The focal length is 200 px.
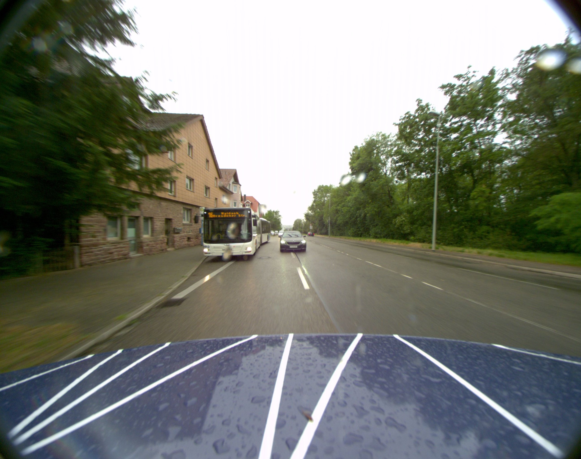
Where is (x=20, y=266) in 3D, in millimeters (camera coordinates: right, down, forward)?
(-9373, 1206, 7063)

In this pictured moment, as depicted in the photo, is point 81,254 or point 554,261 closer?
point 81,254

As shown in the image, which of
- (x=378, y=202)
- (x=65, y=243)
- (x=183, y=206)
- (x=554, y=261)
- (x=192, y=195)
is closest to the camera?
(x=65, y=243)

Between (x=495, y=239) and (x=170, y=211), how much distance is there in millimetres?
22865

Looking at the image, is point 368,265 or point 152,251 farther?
point 152,251

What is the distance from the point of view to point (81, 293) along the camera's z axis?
5246 mm

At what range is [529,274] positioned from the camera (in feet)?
26.6

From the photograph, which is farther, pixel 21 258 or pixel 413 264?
pixel 413 264

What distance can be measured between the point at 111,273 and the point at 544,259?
64.1 feet

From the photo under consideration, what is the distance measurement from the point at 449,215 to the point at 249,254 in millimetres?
17844

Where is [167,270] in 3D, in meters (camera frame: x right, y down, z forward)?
(-5.16, 1.60, 8.50)

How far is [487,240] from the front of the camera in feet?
49.2

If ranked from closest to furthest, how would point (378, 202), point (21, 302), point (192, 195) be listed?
point (21, 302), point (192, 195), point (378, 202)

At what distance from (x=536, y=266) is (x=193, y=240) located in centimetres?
2117

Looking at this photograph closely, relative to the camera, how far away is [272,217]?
6254 cm

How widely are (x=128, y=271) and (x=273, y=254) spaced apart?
756 cm

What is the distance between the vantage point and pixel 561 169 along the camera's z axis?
13564mm

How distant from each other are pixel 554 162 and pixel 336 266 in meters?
18.0

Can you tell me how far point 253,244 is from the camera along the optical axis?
10953mm

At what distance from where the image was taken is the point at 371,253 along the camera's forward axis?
1354 cm

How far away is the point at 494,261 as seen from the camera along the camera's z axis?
35.7ft

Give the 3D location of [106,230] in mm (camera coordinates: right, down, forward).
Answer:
(-8302, -78, 9127)

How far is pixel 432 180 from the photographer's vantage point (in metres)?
18.0
